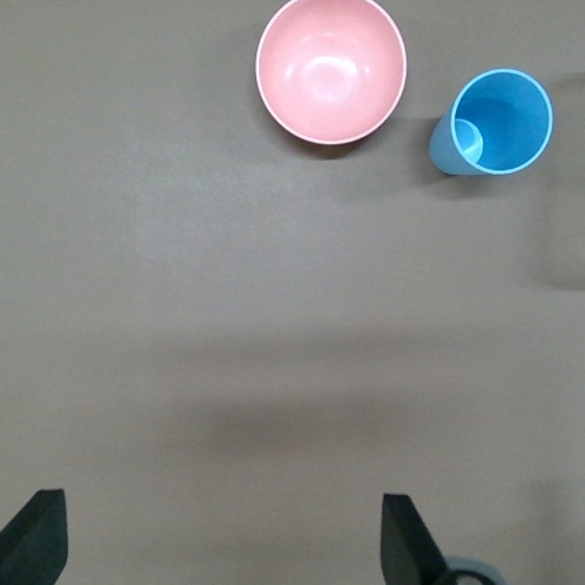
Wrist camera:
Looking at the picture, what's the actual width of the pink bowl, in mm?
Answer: approx. 133 millimeters
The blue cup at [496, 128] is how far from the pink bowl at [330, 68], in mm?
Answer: approx. 168 millimeters
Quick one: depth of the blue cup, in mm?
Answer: approx. 504 millimeters
